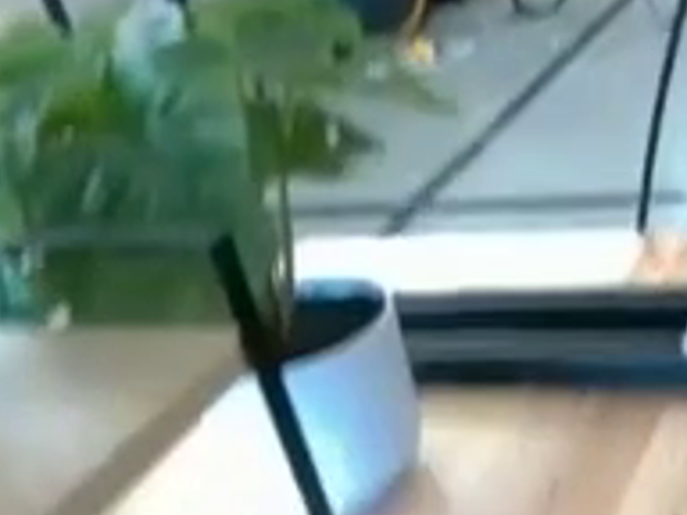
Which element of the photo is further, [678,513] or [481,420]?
[481,420]

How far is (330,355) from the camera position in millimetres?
485

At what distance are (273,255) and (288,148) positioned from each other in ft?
0.19

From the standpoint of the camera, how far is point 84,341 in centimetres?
39.7

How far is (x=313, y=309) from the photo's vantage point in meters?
0.53

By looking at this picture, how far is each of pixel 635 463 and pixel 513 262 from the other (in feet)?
0.75

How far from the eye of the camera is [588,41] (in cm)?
423.3

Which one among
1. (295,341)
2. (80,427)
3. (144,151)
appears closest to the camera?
(80,427)

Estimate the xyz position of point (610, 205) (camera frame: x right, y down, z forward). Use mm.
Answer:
(671, -137, 2919)

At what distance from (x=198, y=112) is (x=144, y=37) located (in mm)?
42

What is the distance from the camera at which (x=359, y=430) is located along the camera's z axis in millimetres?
502

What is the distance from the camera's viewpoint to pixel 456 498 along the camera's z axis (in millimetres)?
511

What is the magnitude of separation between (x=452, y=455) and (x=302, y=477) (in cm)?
17.0

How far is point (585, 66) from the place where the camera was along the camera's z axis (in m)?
4.04

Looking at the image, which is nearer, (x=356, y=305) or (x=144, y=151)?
(x=144, y=151)

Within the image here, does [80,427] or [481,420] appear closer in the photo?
[80,427]

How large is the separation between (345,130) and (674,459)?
19.5 cm

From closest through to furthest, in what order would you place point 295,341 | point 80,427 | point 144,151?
point 80,427
point 144,151
point 295,341

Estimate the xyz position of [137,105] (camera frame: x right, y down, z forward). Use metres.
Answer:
(-0.066, -0.050, 0.429)

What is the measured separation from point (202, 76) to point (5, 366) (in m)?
0.11

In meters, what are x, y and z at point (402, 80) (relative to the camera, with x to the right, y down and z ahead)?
(0.025, -0.068, 0.472)

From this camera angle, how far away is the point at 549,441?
0.53 meters

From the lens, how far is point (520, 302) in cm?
62.2
